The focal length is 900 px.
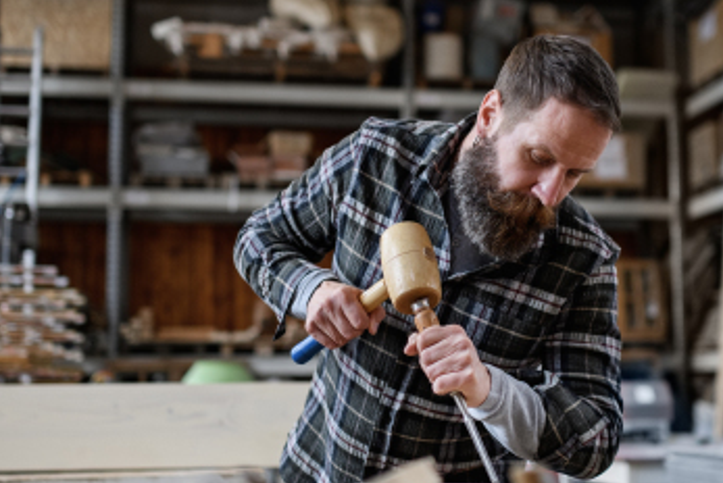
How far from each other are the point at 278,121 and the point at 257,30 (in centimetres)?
120

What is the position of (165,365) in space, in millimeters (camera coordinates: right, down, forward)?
(-1496, 961, 7123)

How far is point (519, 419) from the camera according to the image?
1587 millimetres

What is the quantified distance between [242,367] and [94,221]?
2700 millimetres

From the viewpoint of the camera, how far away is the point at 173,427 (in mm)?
3132

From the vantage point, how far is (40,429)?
309 cm

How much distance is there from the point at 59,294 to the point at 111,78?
2.56 m

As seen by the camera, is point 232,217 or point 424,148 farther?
point 232,217

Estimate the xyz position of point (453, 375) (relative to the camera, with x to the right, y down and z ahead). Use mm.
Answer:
(151, 221, 1468)

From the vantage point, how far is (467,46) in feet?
25.8

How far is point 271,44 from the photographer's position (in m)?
7.30

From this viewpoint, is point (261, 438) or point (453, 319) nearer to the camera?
point (453, 319)

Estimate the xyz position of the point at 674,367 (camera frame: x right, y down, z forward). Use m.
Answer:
(2.71, 1.09, 7.55)

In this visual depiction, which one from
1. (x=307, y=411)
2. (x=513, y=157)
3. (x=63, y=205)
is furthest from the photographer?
(x=63, y=205)

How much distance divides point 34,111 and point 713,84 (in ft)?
17.3

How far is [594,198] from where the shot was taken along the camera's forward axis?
751 centimetres

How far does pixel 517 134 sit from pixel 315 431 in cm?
80

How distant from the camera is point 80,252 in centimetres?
819

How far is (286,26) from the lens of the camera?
24.0 feet

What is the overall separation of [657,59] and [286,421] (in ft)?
21.9

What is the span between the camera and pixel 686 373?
7.51 meters

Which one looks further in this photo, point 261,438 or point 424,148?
point 261,438

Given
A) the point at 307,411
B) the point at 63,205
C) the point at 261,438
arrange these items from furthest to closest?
the point at 63,205, the point at 261,438, the point at 307,411
